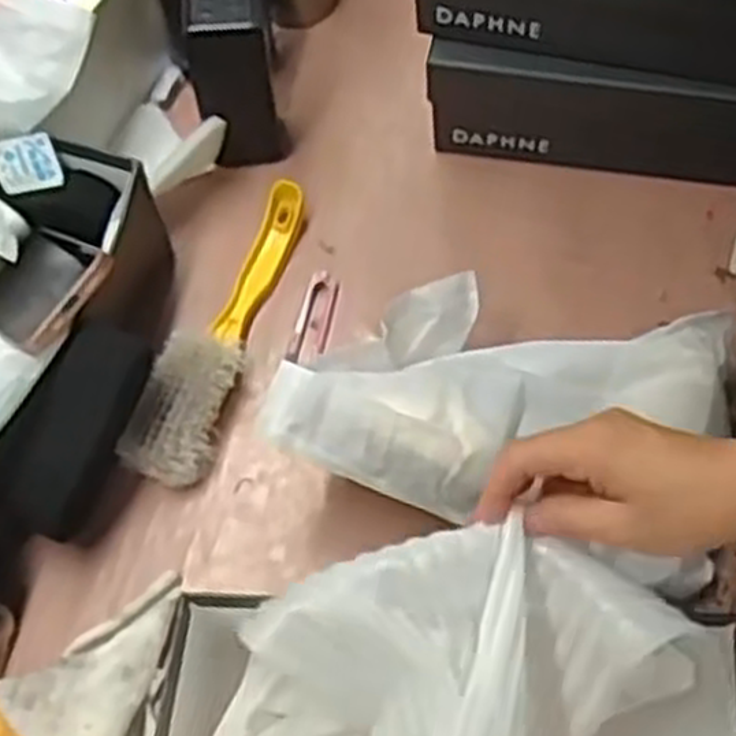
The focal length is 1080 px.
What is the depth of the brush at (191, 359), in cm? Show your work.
Edge pixels: (293, 181), (152, 480)
Real size parallel to the image plane ≈ 22.4 cm
Size in pixels = √((293 - 152)² + (480 - 181)²) = 331 px
Depth = focal length × real size / size in pixels = 1080 × 22.4 / 331 = 73.1 cm
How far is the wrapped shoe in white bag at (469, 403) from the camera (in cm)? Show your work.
Edge pixels: (278, 364), (729, 434)
Real size parallel to the image plane ≈ 28.8 cm
Size in pixels = √((729 - 278)² + (434 - 364)²) = 456 px
Depth = focal length × real size / size in pixels = 1080 × 28.8 / 456 = 68.2 cm
